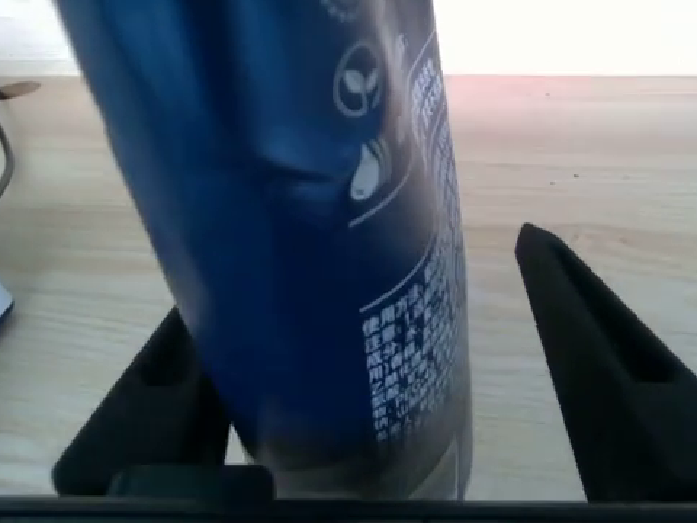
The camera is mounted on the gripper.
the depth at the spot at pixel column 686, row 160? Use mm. 286
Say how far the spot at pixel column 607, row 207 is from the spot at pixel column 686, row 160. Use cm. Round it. 8
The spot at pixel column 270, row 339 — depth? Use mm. 61
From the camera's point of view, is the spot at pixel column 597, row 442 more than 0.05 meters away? yes
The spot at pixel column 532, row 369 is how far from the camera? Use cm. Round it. 19
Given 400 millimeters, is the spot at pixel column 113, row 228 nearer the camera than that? yes
